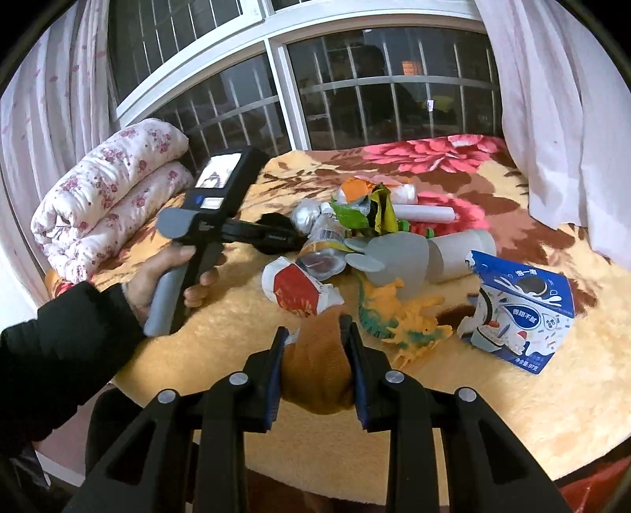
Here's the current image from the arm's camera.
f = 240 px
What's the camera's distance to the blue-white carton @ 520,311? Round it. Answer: It's about 4 in away.
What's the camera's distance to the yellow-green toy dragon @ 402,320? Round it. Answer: It's about 6 in away.
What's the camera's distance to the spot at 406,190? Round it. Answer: It's about 12 in away.
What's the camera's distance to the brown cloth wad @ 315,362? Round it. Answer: It's about 4 in away.
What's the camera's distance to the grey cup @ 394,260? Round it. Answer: It's about 8 in away.
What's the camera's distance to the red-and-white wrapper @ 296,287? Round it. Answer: It's about 8 in away.
